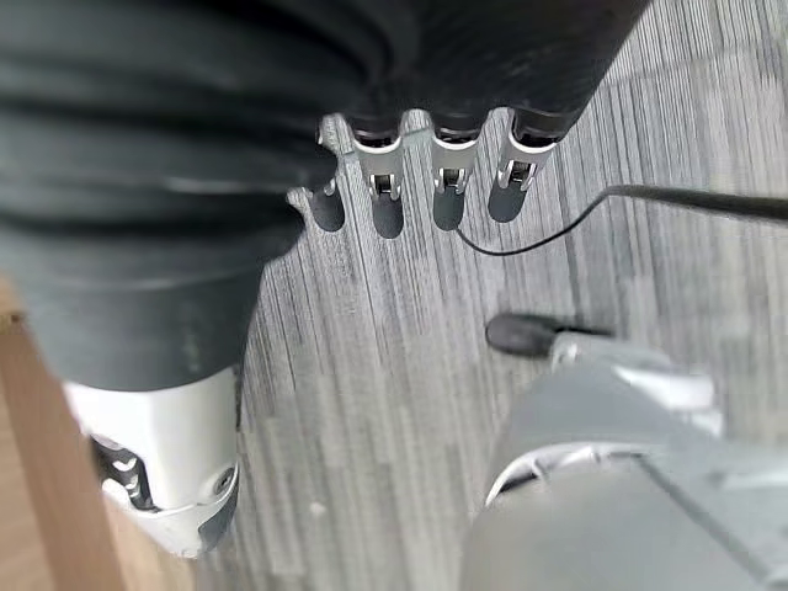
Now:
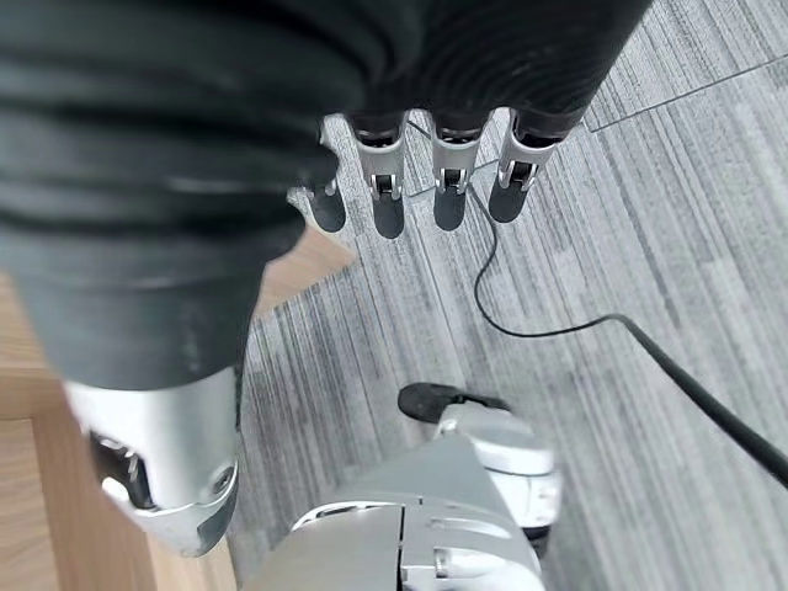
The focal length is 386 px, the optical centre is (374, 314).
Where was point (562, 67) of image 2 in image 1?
on the gripper
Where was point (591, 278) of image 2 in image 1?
[513, 274]
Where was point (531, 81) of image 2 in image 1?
on the gripper
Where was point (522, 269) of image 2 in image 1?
[450, 253]
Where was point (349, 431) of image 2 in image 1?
[272, 382]
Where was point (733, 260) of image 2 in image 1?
[657, 277]
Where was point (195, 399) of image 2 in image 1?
on the gripper
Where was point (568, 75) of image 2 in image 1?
on the gripper
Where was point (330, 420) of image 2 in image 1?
[257, 370]
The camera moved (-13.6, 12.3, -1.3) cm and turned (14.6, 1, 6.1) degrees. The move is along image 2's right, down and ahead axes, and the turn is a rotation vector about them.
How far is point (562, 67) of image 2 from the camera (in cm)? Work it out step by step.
In image 1: it moves with the camera, so can't triangulate
Depth by eye ≈ 6.8 cm
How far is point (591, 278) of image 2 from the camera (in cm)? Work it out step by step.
In image 1: (513, 274)
Lens distortion: small
With the camera's turn undone = (513, 274) rotated by (-14.6, -1, -6.1) degrees = (506, 358)
Parallax in x = 506 − 591 = -85 px
Pixels from centre = 506 − 374 = 132 px
Depth = (focal length × move right − pixels from centre × move ahead) ÷ parallax = (386 × (-13.6) − 132 × (-1.3)) ÷ (-85) = (-5249.6 − (-171.6)) ÷ (-85) = -5078 ÷ (-85) = 59.7 cm
